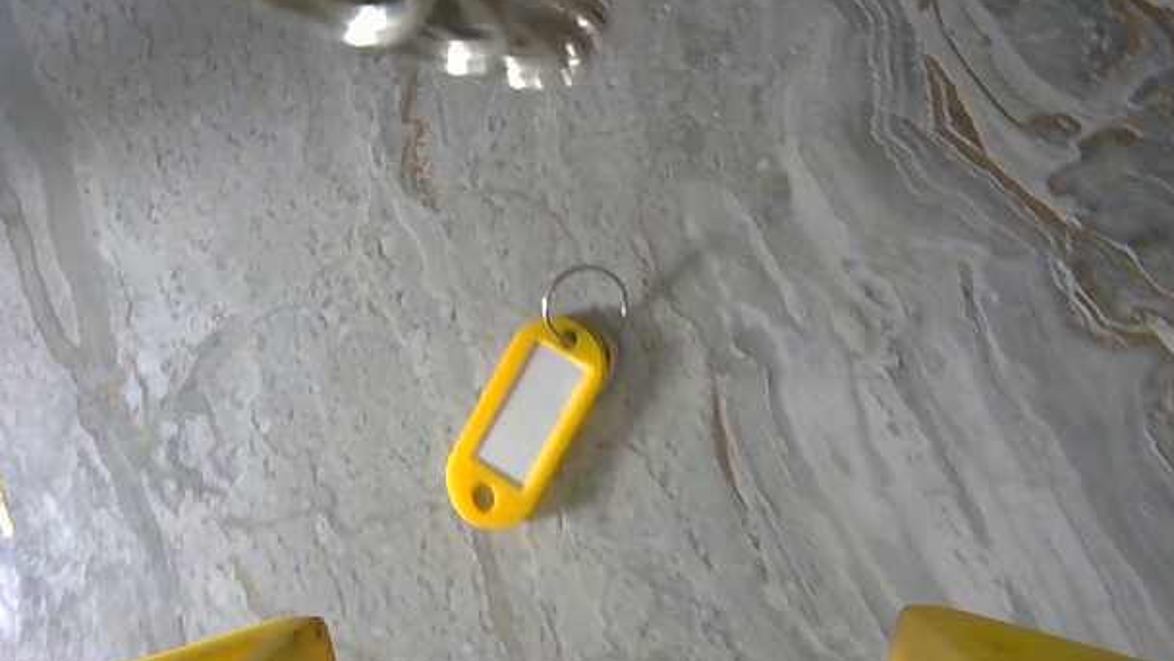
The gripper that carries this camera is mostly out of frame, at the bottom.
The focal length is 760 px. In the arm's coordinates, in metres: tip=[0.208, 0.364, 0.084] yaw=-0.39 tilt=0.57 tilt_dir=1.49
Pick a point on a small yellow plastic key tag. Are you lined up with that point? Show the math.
Small yellow plastic key tag: at (533, 422)
Going straight down, the gripper lands at: (671, 563)
Offset right in the image ≈ -0.027 m
Offset up in the image ≈ 0.030 m
Image right, in the arm's axes = (cos(yaw), sin(yaw)) = (cos(-0.39), sin(-0.39)) = (0.925, -0.380)
Image up, in the arm's axes = (-sin(yaw), cos(yaw)) = (0.380, 0.925)
Move = offset right · image right + offset up · image up = -0.027 · (0.925, -0.380) + 0.030 · (0.380, 0.925) = (-0.014, 0.038) m
Target = tip + move = (0.208, 0.364) + (-0.014, 0.038) = (0.194, 0.402) m
Length of the move = √((-0.014)² + 0.038²) = 0.040 m
Lined up (within 0.02 m)? 0.040 ≥ 0.02, so no
